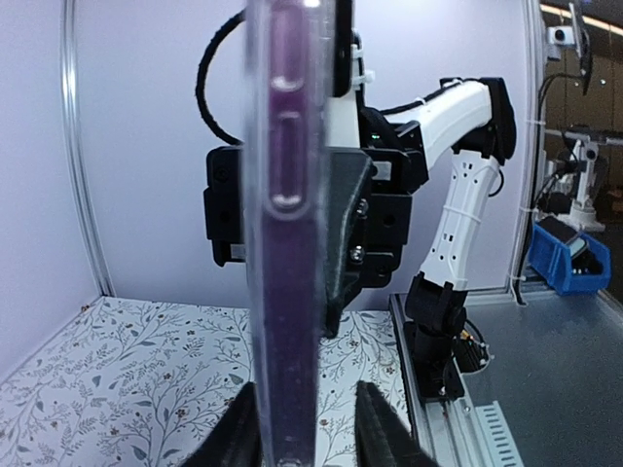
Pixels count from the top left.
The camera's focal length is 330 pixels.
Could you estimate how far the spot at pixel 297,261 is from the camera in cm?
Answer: 4.3
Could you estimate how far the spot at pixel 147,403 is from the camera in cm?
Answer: 41.7
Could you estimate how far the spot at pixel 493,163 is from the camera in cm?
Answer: 39.7
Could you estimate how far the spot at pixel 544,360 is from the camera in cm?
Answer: 44.0
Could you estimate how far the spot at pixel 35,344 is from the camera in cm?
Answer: 51.5
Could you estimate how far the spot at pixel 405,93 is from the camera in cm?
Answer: 57.0
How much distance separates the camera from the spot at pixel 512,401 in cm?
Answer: 37.6
